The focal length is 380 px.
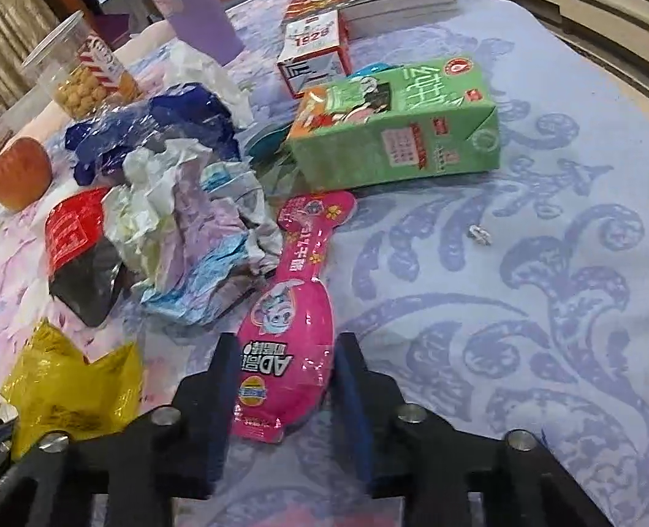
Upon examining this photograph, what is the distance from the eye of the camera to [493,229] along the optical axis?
13.0 cm

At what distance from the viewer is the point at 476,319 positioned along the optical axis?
116 millimetres

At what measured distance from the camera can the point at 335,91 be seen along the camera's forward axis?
16.4 cm

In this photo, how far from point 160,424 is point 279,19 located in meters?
0.48

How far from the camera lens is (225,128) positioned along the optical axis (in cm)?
19.0

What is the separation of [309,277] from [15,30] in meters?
2.90

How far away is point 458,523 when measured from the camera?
5.0cm

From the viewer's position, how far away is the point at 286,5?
0.44 metres

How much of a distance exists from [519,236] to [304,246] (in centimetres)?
8.3

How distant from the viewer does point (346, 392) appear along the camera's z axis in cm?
9.5

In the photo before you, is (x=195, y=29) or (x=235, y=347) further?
(x=195, y=29)

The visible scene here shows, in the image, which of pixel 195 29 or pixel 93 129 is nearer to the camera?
pixel 93 129

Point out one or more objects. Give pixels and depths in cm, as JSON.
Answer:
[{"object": "green carton", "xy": [398, 132], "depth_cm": 13.8}, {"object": "pink snack pouch", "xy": [288, 317], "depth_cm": 12.0}]

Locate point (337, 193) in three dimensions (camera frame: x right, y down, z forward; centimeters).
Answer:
(0.6, -3.1, 16.3)

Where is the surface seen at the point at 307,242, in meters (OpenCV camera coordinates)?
(-0.007, -0.008, 0.150)

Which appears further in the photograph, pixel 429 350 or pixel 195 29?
pixel 195 29

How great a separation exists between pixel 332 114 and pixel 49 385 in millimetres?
159

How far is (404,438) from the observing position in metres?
0.07
